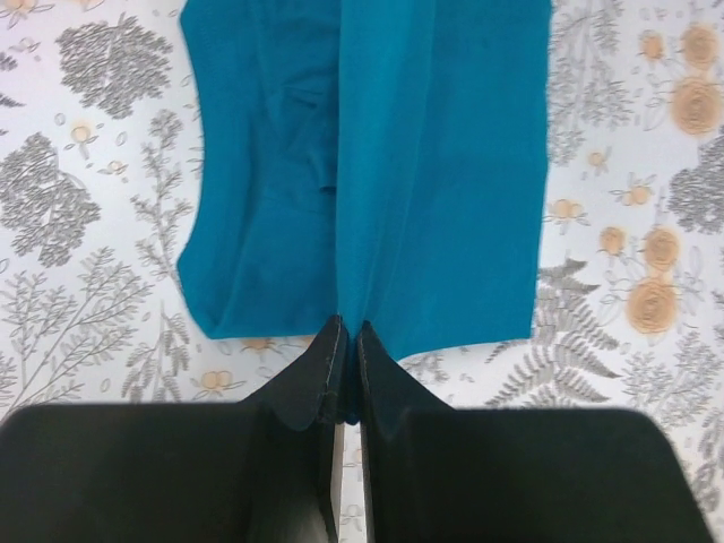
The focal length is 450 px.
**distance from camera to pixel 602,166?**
About 0.305 m

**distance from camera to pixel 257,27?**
About 0.260 m

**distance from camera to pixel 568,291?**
About 0.305 m

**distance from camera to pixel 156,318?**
About 0.265 m

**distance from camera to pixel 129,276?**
About 0.262 m

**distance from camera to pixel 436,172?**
About 0.268 m

